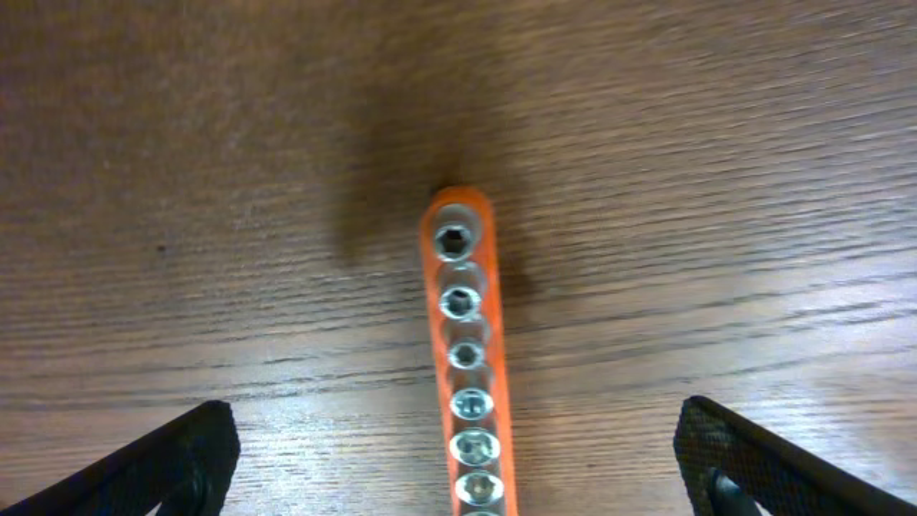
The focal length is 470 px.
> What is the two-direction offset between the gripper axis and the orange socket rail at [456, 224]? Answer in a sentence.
That's 0 millimeters right and 38 millimeters up.
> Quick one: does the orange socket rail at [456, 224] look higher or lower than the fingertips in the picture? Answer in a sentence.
In the picture, the orange socket rail at [456, 224] appears higher than the fingertips.
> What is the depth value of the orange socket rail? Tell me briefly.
About 91 millimeters.
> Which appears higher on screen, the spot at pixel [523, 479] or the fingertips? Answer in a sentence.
In the picture, the fingertips appear higher than the spot at pixel [523, 479].
